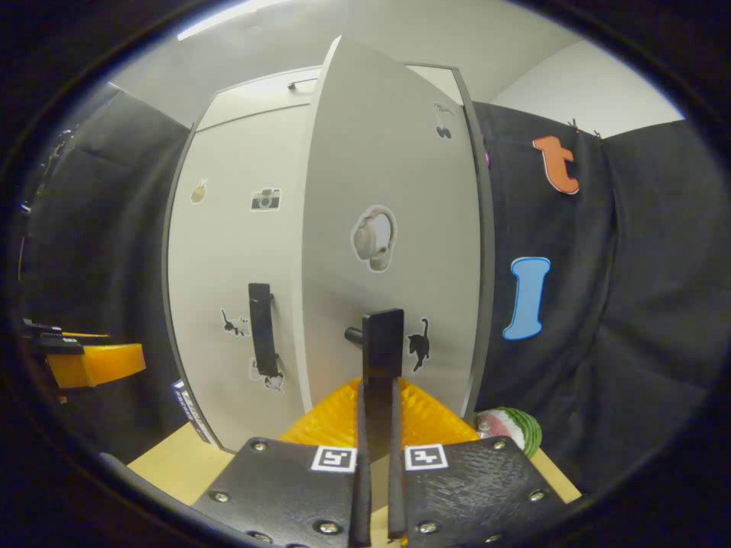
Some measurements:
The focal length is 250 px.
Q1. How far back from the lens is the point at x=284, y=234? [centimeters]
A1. 31.4

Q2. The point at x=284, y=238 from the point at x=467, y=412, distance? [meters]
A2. 0.398

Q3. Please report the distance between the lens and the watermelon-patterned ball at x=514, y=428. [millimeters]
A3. 429

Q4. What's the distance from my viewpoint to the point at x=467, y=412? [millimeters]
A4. 293

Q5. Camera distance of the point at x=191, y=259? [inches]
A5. 12.9

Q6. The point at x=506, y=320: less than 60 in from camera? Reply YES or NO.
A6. YES

